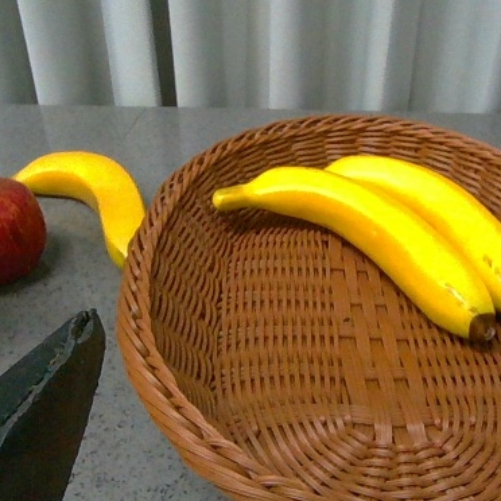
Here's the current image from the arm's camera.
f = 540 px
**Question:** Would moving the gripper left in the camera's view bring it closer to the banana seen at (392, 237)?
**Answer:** no

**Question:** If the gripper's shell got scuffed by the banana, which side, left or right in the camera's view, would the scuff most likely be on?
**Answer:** right

